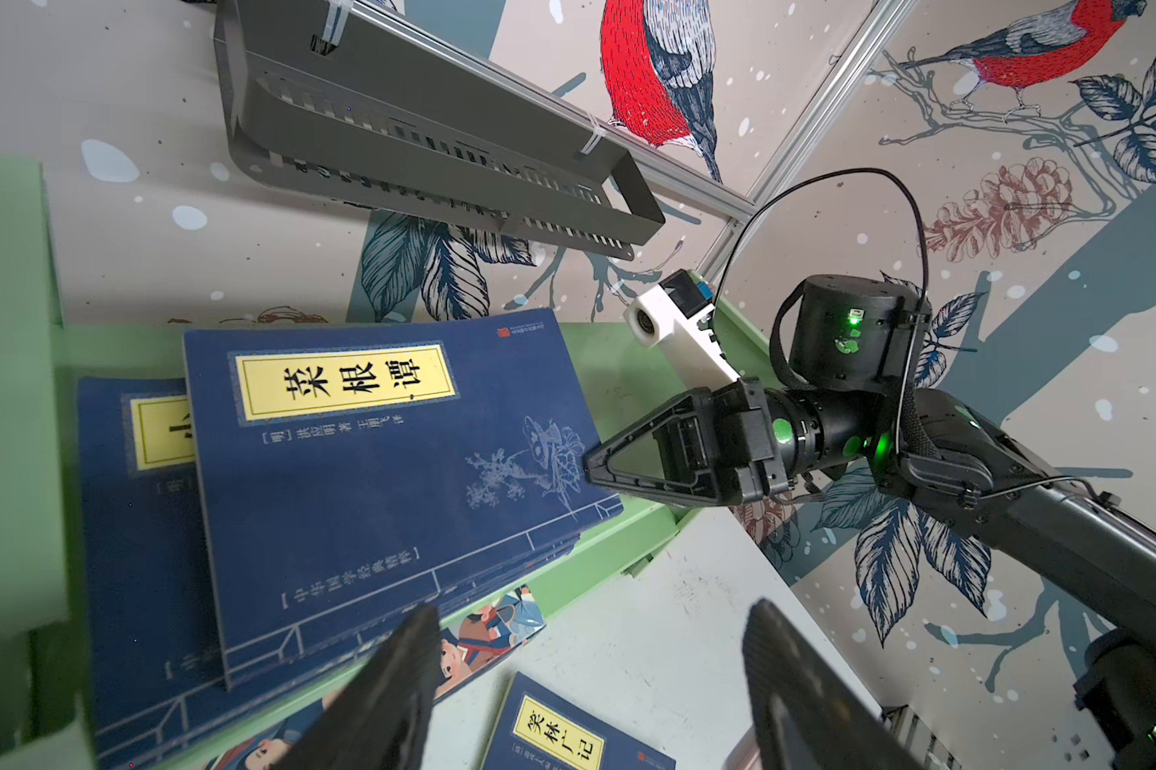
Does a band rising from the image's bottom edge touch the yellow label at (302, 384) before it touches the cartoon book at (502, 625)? no
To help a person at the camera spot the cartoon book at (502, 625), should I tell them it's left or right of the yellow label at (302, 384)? right
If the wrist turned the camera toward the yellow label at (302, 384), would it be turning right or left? left
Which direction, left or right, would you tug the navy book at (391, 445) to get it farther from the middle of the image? left
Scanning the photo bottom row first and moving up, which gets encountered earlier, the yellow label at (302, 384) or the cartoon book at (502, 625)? the cartoon book
